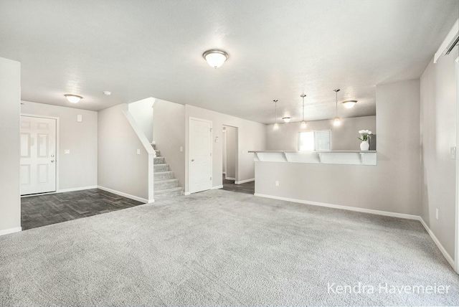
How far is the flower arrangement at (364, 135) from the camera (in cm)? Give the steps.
Edge pixels: (358, 132), (371, 132)
Real span ≈ 26.6 cm
Span in the image = 371 − 358 = 13 px
Focal length ≈ 210 px
Depth = focal length × real span ÷ span in the image = 210 × 26.6 ÷ 13 = 429.7 cm
